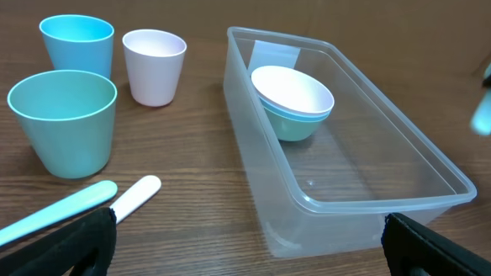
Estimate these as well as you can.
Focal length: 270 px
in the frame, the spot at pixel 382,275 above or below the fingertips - Below
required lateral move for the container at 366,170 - Right
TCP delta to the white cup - 5.2 in to the left; 0.1 in up; 12.1 in forward
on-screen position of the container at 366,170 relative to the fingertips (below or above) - Above
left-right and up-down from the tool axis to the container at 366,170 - 6.0 in to the right; 5.5 in down
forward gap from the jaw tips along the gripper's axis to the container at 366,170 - 9.0 in
